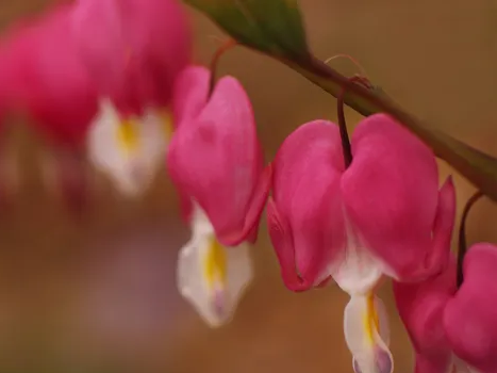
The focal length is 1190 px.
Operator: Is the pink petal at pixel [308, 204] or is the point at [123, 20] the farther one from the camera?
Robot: It would be the point at [123, 20].
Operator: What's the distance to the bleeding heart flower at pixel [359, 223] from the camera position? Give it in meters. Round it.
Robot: About 0.12 meters from the camera.
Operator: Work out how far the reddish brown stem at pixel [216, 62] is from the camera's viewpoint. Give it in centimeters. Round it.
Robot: Maybe 13 centimeters.
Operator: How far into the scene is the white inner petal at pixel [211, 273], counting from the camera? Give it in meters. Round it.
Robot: 0.13 meters from the camera.
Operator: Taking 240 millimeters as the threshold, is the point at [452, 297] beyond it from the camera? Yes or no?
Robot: no
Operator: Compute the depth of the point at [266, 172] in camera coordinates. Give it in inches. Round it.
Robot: Depth: 5 inches.
